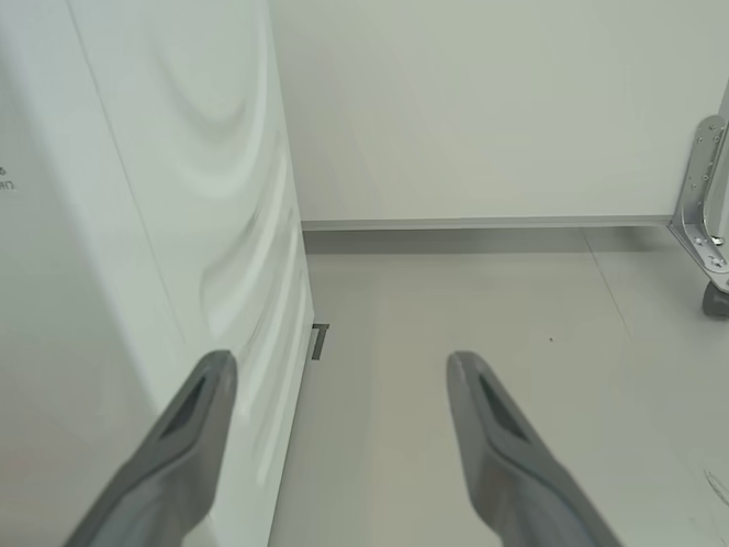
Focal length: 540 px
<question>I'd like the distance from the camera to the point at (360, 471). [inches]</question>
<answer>23.0</answer>
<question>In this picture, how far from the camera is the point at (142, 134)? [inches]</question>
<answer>11.5</answer>
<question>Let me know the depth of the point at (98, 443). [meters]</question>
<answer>0.304</answer>
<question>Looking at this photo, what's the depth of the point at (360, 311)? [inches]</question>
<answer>33.9</answer>
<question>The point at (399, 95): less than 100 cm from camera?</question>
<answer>Yes</answer>
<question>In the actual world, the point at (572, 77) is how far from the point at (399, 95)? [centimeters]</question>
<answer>23.7</answer>
